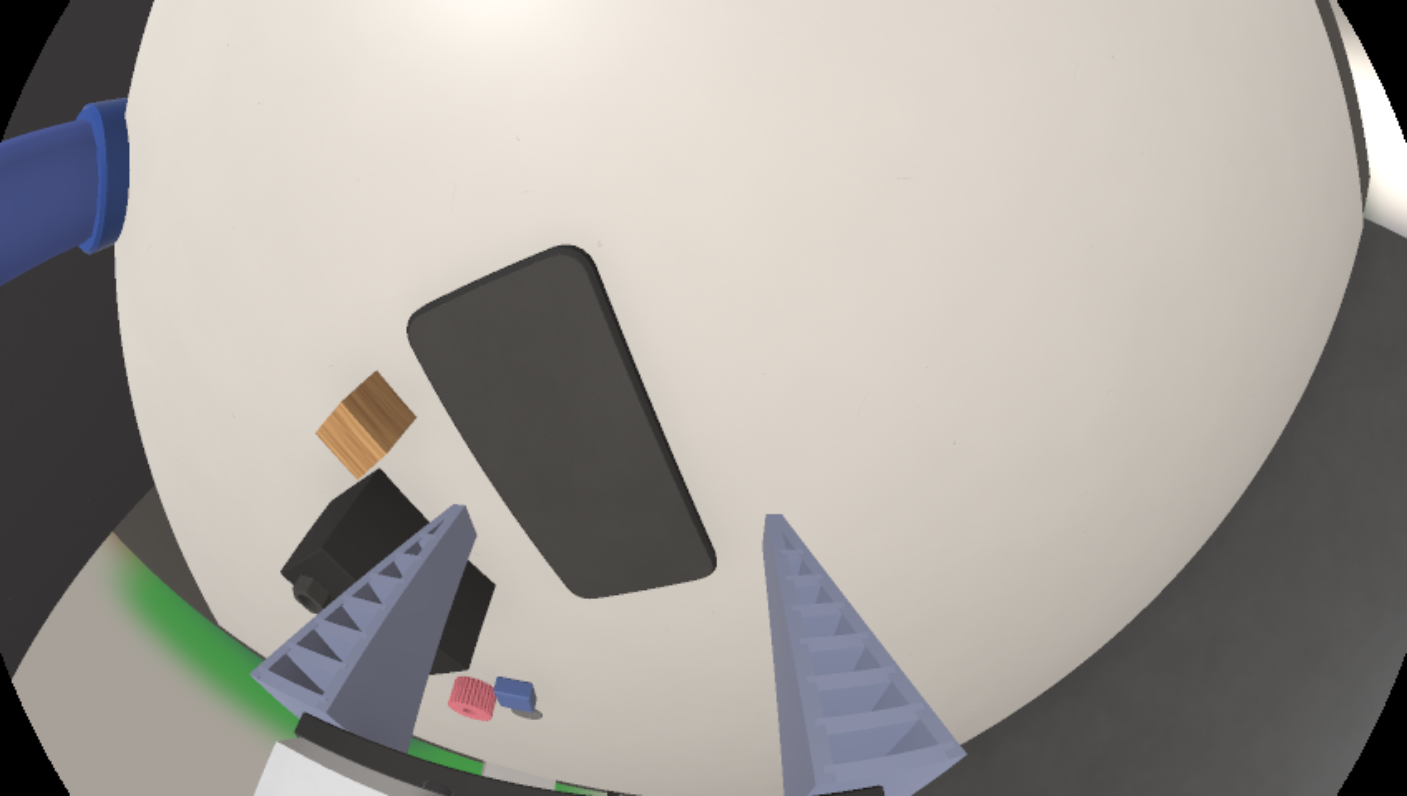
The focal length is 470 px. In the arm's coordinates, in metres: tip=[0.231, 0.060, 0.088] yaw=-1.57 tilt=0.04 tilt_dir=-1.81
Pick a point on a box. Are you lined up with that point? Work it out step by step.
Box: at (374, 539)
Where the gripper would land: (625, 436)
Offset right in the image: about -0.110 m
Offset up in the image: about -0.036 m
Image right, in the arm's axes = (cos(yaw), sin(yaw)) = (cos(-1.57), sin(-1.57)) = (0.001, -1.000)
Image up, in the arm's axes = (-sin(yaw), cos(yaw)) = (1.000, 0.001)
Move = offset right * image right + offset up * image up = -0.110 * (0.001, -1.000) + (-0.036) * (1.000, 0.001) = (-0.036, 0.110) m
Target = tip + move = (0.231, 0.060) + (-0.036, 0.110) = (0.195, 0.170) m
Distance to move = sqrt((-0.036)^2 + 0.110^2) = 0.116 m
Lined up (within 0.02 m)? 0.116 >= 0.02, so no
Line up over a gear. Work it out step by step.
Gear: at (472, 698)
Where the gripper would land: (625, 436)
Offset right in the image: about -0.137 m
Offset up in the image: about -0.218 m
Image right, in the arm's axes = (cos(yaw), sin(yaw)) = (cos(-1.57), sin(-1.57)) = (0.001, -1.000)
Image up, in the arm's axes = (-sin(yaw), cos(yaw)) = (1.000, 0.001)
Move = offset right * image right + offset up * image up = -0.137 * (0.001, -1.000) + (-0.218) * (1.000, 0.001) = (-0.218, 0.137) m
Target = tip + move = (0.231, 0.060) + (-0.218, 0.137) = (0.013, 0.197) m
Distance to move = sqrt((-0.218)^2 + 0.137^2) = 0.257 m
Lined up before the move (within 0.02 m)? 0.257 >= 0.02, so no
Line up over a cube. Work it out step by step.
Cube: at (365, 425)
Where the gripper would land: (625, 436)
Offset right in the image: about -0.094 m
Offset up in the image: about 0.015 m
Image right, in the arm's axes = (cos(yaw), sin(yaw)) = (cos(-1.57), sin(-1.57)) = (0.001, -1.000)
Image up, in the arm's axes = (-sin(yaw), cos(yaw)) = (1.000, 0.001)
Move = offset right * image right + offset up * image up = -0.094 * (0.001, -1.000) + 0.015 * (1.000, 0.001) = (0.015, 0.094) m
Target = tip + move = (0.231, 0.060) + (0.015, 0.094) = (0.246, 0.154) m
Distance to move = sqrt(0.015^2 + 0.094^2) = 0.095 m
Lined up before the move (within 0.02 m)? 0.095 >= 0.02, so no
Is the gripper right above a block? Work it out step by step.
Block: at (515, 694)
Where the gripper would land: (625, 436)
Offset right in the image: about -0.101 m
Offset up in the image: about -0.209 m
Image right, in the arm's axes = (cos(yaw), sin(yaw)) = (cos(-1.57), sin(-1.57)) = (0.001, -1.000)
Image up, in the arm's axes = (-sin(yaw), cos(yaw)) = (1.000, 0.001)
Move = offset right * image right + offset up * image up = -0.101 * (0.001, -1.000) + (-0.209) * (1.000, 0.001) = (-0.209, 0.101) m
Target = tip + move = (0.231, 0.060) + (-0.209, 0.101) = (0.022, 0.161) m
Distance to move = sqrt((-0.209)^2 + 0.101^2) = 0.232 m
Lined up (within 0.02 m)? 0.232 >= 0.02, so no
